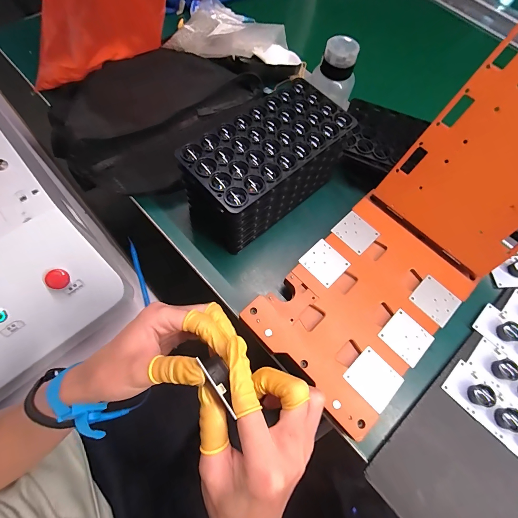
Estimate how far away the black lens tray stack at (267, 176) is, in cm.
35.9
